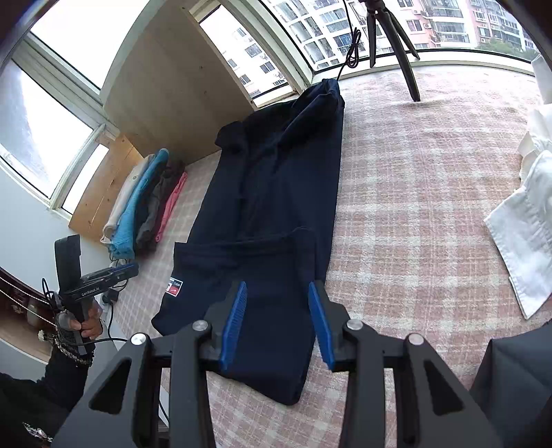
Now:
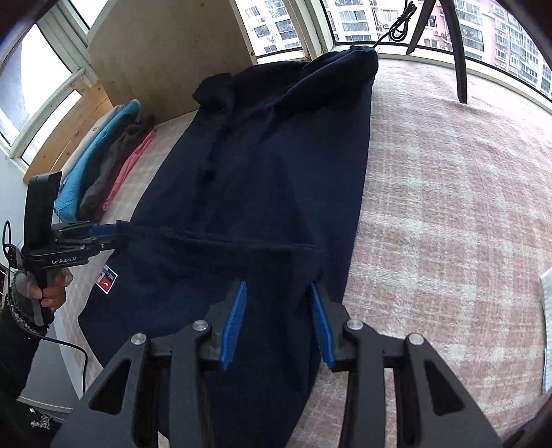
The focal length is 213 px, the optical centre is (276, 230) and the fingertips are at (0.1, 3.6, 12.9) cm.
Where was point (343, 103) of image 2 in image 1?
[321, 135]
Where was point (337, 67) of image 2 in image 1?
[313, 109]
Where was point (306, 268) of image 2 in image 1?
[306, 243]
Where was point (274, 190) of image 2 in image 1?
[285, 204]
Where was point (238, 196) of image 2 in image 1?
[263, 213]
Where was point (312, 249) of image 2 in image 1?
[308, 232]
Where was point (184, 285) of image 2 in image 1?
[235, 277]
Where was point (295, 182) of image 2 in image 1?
[295, 197]
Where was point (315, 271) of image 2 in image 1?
[311, 243]
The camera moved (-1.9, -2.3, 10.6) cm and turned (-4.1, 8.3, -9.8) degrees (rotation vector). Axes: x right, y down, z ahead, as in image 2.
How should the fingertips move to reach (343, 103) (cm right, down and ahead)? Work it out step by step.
Same point in image 1: (321, 135)
Lens distortion: too large to triangulate
Depth ≈ 18.7 cm
Right of the camera ≈ 7.1 cm
Down from the camera ≈ -13.4 cm
Offset = (right, down, depth) - fingertips = (7.1, -13.4, 18.7) - (0.1, 3.6, 12.9) = (7.0, -17.0, 5.8) cm
Between the fingers? no
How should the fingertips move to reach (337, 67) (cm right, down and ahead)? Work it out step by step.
Same point in image 1: (313, 109)
Lens distortion: too large to triangulate
Depth ≈ 16.1 cm
Right of the camera ≈ 6.2 cm
Down from the camera ≈ -16.5 cm
Offset = (right, down, depth) - fingertips = (6.2, -16.5, 16.1) - (0.1, 3.6, 12.9) = (6.1, -20.1, 3.2) cm
Between the fingers? no
